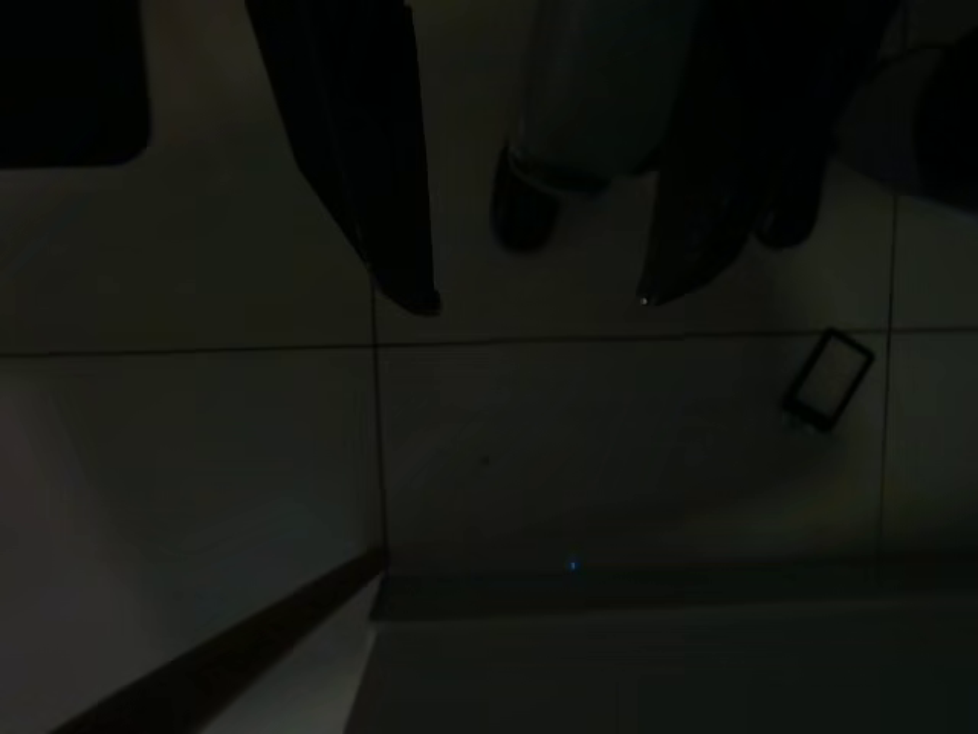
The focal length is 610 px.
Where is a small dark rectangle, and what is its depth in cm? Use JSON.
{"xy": [822, 389], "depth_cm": 69.7}
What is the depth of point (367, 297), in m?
0.681
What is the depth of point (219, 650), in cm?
40.6
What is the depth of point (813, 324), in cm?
68.8
